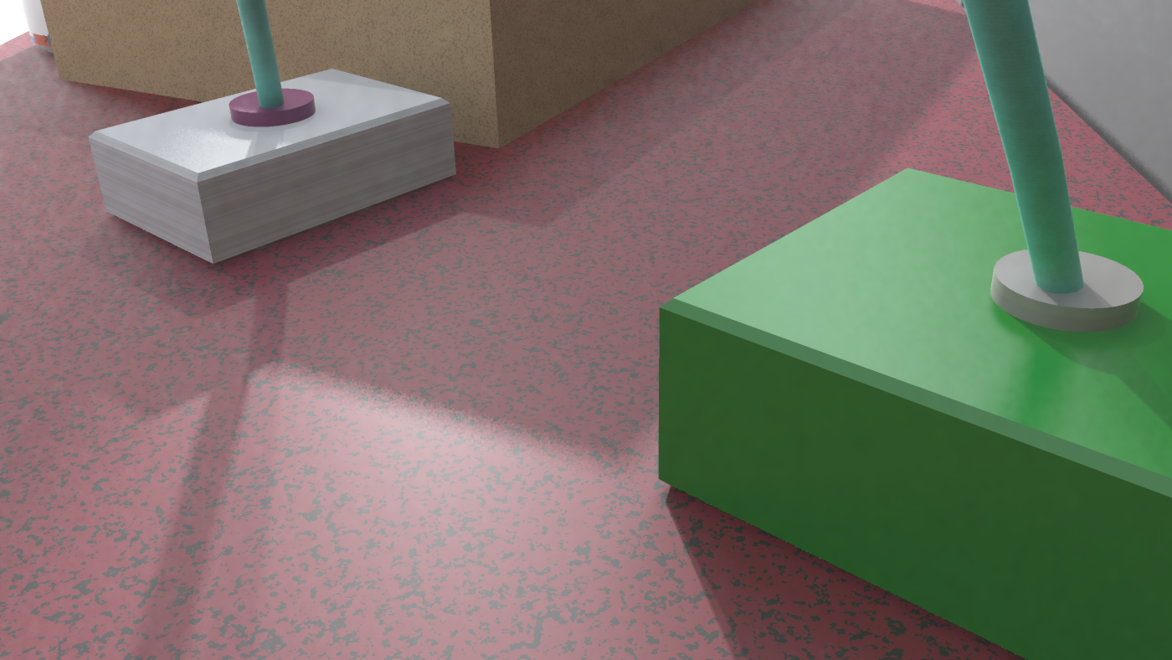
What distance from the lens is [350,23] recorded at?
1.534 ft

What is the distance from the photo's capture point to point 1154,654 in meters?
0.184

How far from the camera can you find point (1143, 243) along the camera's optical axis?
249 millimetres

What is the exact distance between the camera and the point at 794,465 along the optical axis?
8.76 inches

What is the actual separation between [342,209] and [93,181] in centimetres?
11.5

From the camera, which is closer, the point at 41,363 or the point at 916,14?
the point at 41,363

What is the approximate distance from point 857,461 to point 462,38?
28.9 cm

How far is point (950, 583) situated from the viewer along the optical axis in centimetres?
20.7

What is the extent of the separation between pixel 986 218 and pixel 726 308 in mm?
78

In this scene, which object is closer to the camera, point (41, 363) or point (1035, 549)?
point (1035, 549)

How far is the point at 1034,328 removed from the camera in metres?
0.216

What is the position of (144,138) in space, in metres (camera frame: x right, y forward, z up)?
(-0.149, 0.381, 0.064)

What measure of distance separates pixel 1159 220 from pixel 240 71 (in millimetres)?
379

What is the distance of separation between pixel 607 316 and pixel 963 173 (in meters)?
0.173

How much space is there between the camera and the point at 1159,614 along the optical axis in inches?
7.11

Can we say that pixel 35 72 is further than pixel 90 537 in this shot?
Yes

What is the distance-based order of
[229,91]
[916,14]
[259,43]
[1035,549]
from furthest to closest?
[916,14] → [229,91] → [259,43] → [1035,549]

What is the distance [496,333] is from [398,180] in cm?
11.3

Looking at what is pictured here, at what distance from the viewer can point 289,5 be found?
47.9 cm

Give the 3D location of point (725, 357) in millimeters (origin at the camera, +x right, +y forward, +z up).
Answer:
(28, 225, -5)

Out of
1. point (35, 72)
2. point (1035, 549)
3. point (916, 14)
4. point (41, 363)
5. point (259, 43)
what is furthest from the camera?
point (916, 14)

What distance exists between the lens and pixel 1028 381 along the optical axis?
199 millimetres

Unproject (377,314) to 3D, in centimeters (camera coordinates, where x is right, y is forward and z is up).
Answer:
(-6.1, 33.1, 0.5)
